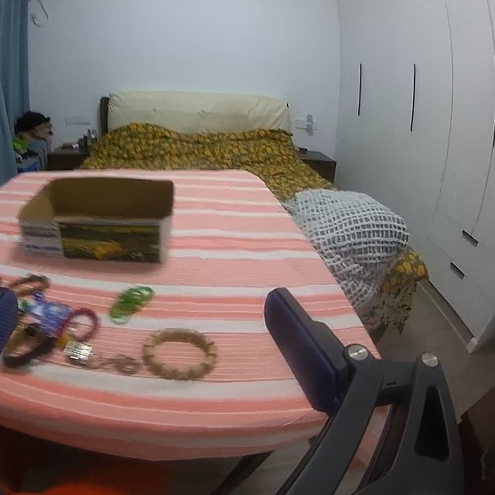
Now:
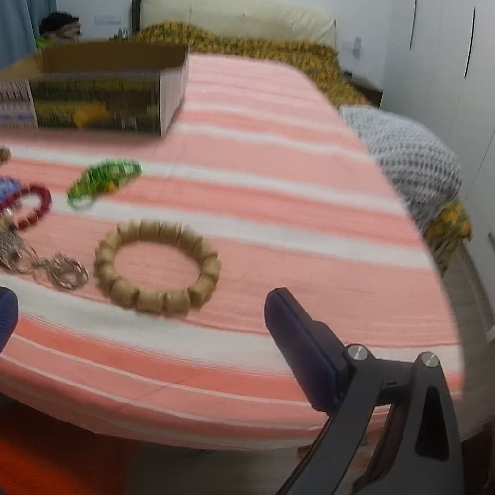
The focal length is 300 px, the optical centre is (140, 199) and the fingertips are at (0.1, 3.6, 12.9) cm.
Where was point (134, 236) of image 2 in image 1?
[163, 339]
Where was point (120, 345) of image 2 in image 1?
[170, 398]
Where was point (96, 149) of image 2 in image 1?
[116, 277]
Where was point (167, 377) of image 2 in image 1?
[200, 409]
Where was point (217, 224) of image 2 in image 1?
[212, 324]
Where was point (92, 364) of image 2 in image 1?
[155, 410]
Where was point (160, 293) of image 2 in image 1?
[189, 368]
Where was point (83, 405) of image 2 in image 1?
[156, 432]
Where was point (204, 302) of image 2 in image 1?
[212, 369]
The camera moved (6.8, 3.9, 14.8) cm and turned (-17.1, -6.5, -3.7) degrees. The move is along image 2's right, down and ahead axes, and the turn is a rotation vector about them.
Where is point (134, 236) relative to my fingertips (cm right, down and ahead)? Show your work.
In image 1: (163, 339)
Lens distortion: large, but it has little effect on this depth
Without the rotation = (163, 339) rotated by (17.1, 6.5, 3.7) degrees = (189, 244)
Disparity in x = 189 - 134 = 55 px
Pixels from centre = 189 - 140 = 49 px
Depth = (focal length × move right - pixels from centre × move ahead) / disparity = (300 × 6.8 - 49 × 14.8) / 55 = (2040 - 725.2) / 55 = 1314.8 / 55 = 23.9 cm
Right of the camera = (x - centre x) × depth / focal length = (134 - 140) × 23.9 / 300 = -0.5 cm
Down from the camera = (y - centre y) × depth / focal length = (236 - 199) × 23.9 / 300 = 2.9 cm
Offset = (right, down, depth) - fingertips = (-0.5, 2.9, 23.9) - (0.1, 3.6, 12.9) = (-0.6, -0.7, 11.0) cm
Would closing now pinch that exact spot? no
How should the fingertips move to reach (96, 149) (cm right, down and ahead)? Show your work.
In image 1: (116, 277)
Lens distortion: small
Without the rotation = (116, 277) rotated by (17.1, 6.5, 3.7) degrees = (149, 185)
Disparity in x = 149 - 96 = 53 px
Pixels from centre = 149 - 140 = 9 px
Depth = (focal length × move right - pixels from centre × move ahead) / disparity = (300 × 6.8 - 9 × 14.8) / 53 = (2040 - 133.2) / 53 = 1906.8 / 53 = 36.0 cm
Right of the camera ≈ -5.4 cm
Down from the camera ≈ -6.1 cm
Offset = (right, down, depth) - fingertips = (-5.4, -6.1, 36.0) - (0.1, 3.6, 12.9) = (-5.5, -9.7, 23.1) cm
Would closing now pinch that exact spot? no
